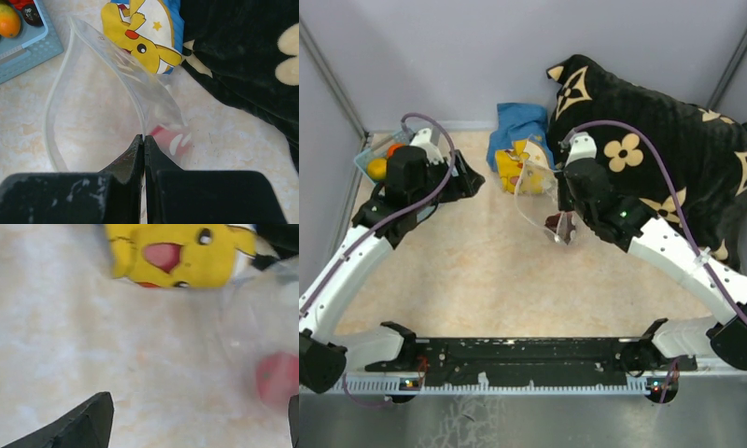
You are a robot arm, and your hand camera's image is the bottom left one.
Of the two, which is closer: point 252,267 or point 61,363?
point 61,363

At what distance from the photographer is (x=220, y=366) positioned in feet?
1.48

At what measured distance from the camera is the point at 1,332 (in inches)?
15.11

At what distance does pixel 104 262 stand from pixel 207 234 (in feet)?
0.39

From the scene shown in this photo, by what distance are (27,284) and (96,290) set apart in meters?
0.07

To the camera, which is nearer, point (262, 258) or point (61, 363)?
point (61, 363)

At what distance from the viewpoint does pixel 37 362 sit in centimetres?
38.7

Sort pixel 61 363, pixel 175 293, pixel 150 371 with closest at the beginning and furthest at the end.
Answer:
pixel 61 363 < pixel 150 371 < pixel 175 293

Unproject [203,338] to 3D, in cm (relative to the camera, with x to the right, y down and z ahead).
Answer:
(6.6, 0.3, 45.2)

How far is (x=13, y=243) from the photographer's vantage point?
1.338 ft

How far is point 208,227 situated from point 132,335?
14.1 centimetres

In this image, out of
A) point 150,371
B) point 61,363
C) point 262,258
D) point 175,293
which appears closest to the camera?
point 61,363

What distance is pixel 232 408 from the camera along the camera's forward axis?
0.44 meters

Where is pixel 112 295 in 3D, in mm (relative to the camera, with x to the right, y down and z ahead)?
(-39, -44, 428)

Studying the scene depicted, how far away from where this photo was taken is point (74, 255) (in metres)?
0.42

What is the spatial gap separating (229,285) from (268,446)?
0.688 ft

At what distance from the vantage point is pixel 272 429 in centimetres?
45.4

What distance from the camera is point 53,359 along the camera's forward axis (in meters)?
0.39

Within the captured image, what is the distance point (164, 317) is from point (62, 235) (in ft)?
0.46

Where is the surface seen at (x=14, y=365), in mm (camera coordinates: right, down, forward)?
(-128, 29, 380)

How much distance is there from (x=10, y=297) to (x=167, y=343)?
16.9cm

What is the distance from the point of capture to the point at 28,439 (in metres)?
0.10
